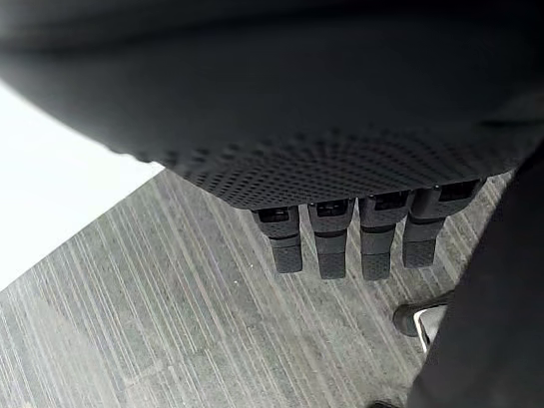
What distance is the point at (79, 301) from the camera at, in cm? about 83.2 centimeters
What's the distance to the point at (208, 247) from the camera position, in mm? about 714 millimeters
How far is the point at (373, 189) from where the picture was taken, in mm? about 92 millimeters
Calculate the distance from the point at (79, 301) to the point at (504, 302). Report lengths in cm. about 98.2 centimeters
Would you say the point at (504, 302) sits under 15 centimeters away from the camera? yes
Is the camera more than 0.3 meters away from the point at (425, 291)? yes
